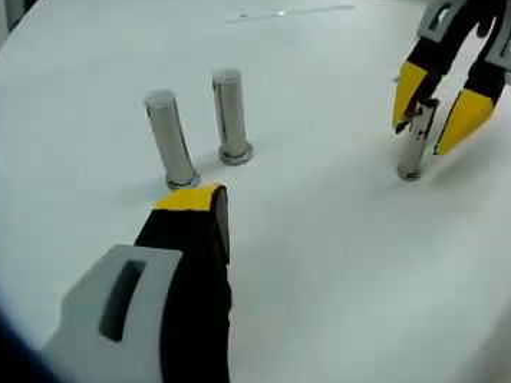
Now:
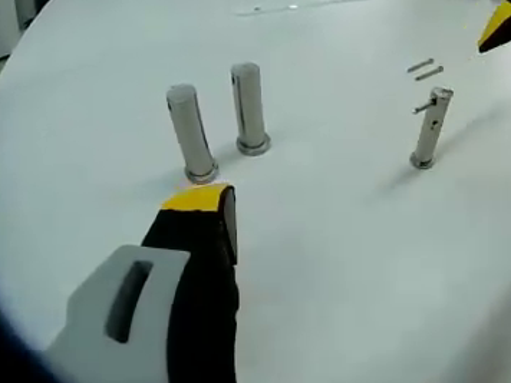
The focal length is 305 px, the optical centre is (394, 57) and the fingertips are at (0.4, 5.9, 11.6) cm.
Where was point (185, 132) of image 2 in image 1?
[165, 139]
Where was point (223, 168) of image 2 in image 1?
[204, 177]
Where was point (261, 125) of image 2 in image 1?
[243, 134]
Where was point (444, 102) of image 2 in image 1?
[429, 112]
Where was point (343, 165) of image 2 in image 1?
[328, 175]
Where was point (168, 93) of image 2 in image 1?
[147, 99]
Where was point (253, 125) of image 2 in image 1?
[235, 134]
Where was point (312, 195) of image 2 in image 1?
[296, 206]
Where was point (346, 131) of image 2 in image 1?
[330, 140]
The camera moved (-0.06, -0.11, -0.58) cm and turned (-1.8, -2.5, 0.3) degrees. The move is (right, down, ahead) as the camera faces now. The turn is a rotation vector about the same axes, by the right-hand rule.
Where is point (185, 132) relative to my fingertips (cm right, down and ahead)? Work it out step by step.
Same point in image 1: (165, 139)
Lens distortion: too large to triangulate
Depth by eye ≈ 14.4 cm
Right of the camera ≈ -12.3 cm
Down from the camera ≈ 4.3 cm
From the fingertips = (right, down, depth) − fingertips = (-12.3, 4.3, 14.4) − (0.4, 5.9, 11.6) = (-12.7, -1.6, 2.8) cm
Would closing now pinch that exact spot? no
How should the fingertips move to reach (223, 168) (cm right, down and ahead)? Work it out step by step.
Same point in image 1: (204, 177)
Lens distortion: too large to triangulate
Depth by eye ≈ 17.6 cm
Right of the camera ≈ -11.8 cm
Down from the camera ≈ 7.6 cm
From the fingertips = (right, down, depth) − fingertips = (-11.8, 7.6, 17.6) − (0.4, 5.9, 11.6) = (-12.2, 1.7, 6.0) cm
Would closing now pinch that exact spot? no
